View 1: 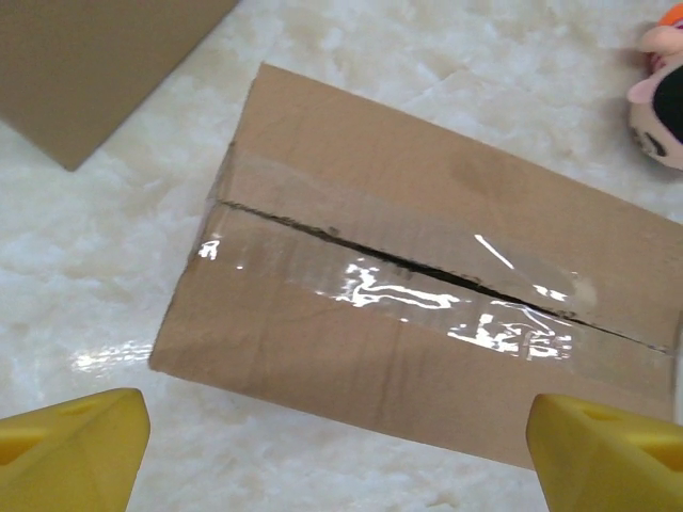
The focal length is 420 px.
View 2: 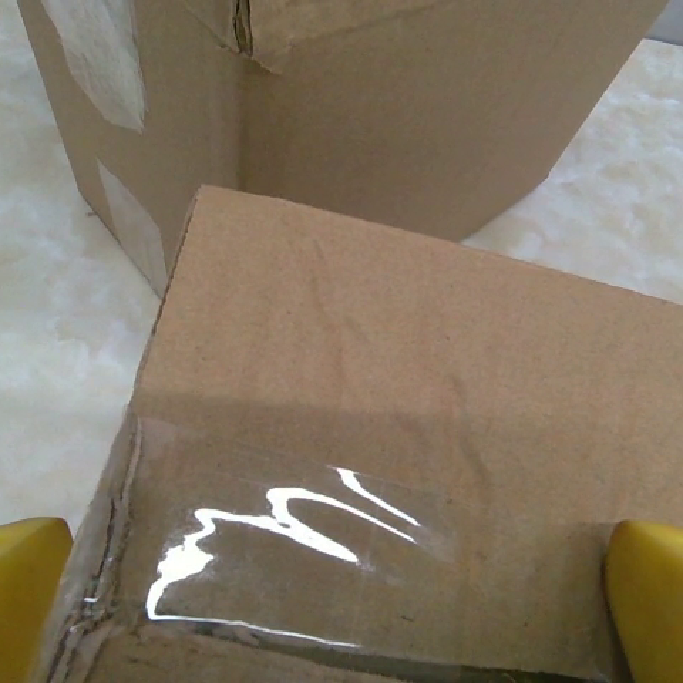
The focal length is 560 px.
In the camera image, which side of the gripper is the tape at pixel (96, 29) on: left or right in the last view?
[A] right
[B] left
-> B
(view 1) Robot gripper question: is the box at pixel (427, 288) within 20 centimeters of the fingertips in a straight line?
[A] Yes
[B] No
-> A
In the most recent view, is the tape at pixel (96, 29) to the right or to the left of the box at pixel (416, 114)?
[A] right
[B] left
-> B
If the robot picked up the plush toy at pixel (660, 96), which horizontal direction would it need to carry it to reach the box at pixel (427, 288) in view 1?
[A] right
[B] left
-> B
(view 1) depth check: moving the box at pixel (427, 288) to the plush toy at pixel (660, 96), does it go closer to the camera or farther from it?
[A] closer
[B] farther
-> B
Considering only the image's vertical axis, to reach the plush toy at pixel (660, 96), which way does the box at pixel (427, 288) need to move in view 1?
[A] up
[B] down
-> A
